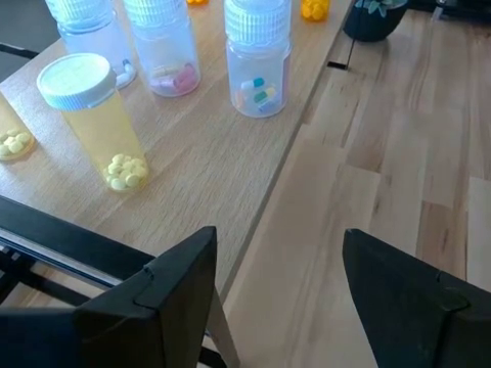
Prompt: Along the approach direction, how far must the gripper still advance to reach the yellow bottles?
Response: 0.031 meters

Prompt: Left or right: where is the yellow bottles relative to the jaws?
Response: left

